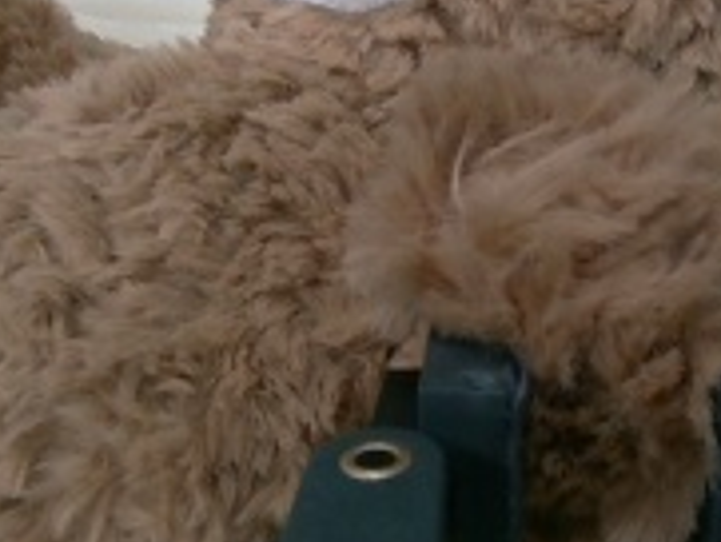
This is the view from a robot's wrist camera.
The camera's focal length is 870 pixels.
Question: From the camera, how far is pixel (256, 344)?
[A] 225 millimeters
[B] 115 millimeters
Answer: B

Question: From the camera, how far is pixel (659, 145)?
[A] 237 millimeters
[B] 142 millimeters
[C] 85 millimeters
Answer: C

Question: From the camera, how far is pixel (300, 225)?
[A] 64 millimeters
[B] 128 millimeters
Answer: B

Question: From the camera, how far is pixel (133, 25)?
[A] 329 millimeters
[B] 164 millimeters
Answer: A

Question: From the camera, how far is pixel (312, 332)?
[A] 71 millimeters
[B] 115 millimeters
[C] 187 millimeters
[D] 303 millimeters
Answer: B

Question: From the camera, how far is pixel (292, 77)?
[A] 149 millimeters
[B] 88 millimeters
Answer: A

